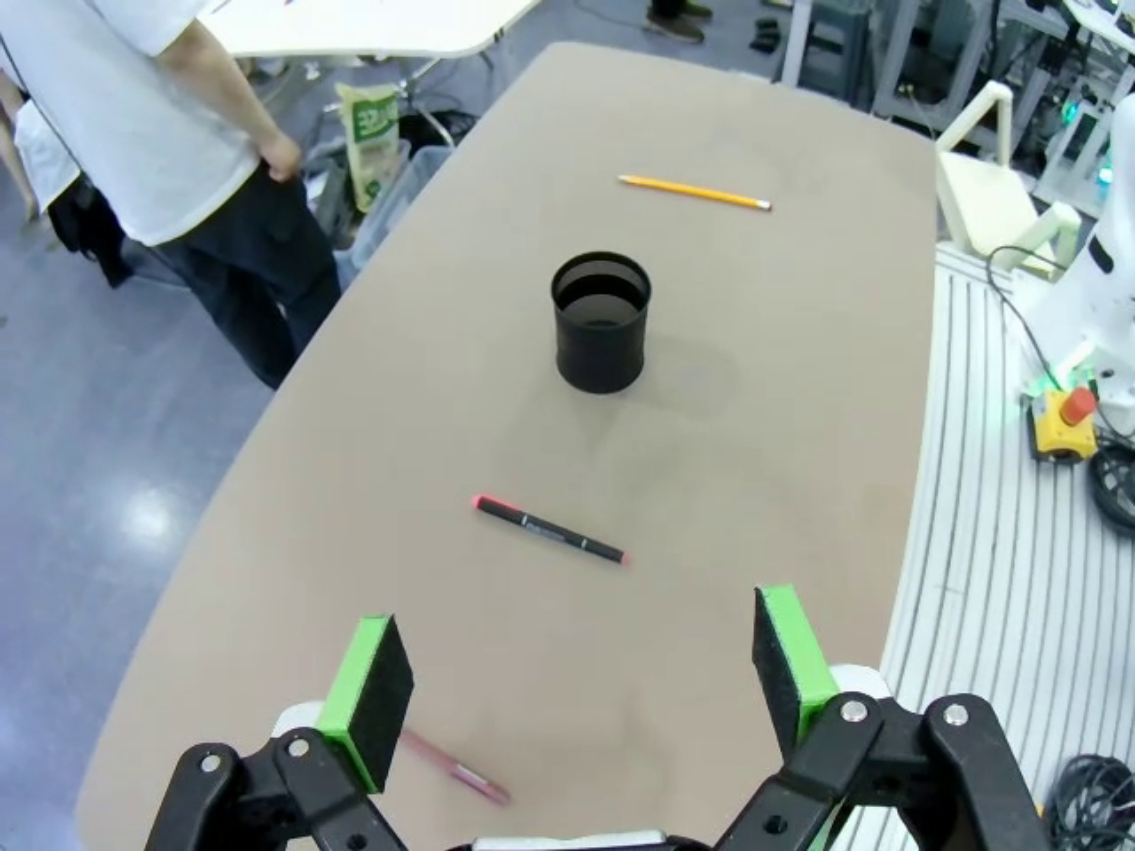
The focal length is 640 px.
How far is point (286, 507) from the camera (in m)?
0.541
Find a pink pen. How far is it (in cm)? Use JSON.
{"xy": [431, 752], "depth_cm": 44.1}
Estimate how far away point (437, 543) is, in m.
0.523
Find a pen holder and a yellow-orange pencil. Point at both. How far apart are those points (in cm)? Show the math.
Pen holder: pixel (600, 291), depth: about 56.4 cm
Yellow-orange pencil: pixel (628, 178), depth: about 71.1 cm
Offset across the image: about 17.9 cm
Depth offset = 71.1 - 56.4 = 14.7 cm
Total distance = sqrt(offset across the image^2 + depth offset^2) = sqrt(17.9^2 + 14.7^2) = 23.2 cm
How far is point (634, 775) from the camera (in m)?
0.433
